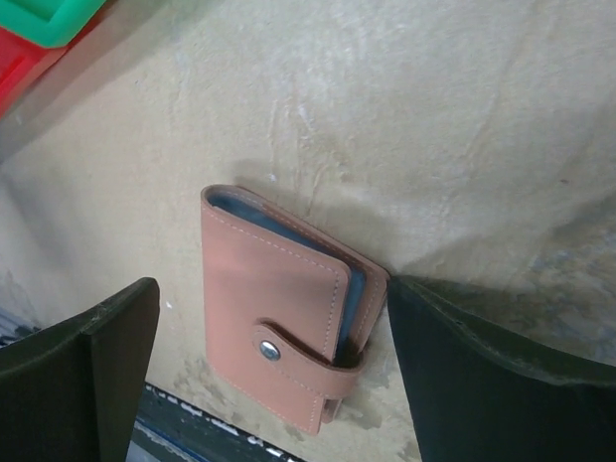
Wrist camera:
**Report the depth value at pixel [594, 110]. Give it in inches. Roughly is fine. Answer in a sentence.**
The camera is separated from pixel [594, 110] by 4 in.

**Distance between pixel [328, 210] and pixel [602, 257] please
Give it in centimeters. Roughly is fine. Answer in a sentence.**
Measured in 3D, the distance from pixel [328, 210] to pixel [602, 257] is 8 cm.

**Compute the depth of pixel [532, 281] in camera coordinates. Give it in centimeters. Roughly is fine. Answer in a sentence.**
Pixel [532, 281] is at a depth of 12 cm.

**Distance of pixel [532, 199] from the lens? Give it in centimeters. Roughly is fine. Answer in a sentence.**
Relative to the camera, pixel [532, 199] sits at a depth of 11 cm.

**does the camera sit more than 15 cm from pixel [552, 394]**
No

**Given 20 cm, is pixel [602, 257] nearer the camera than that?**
Yes

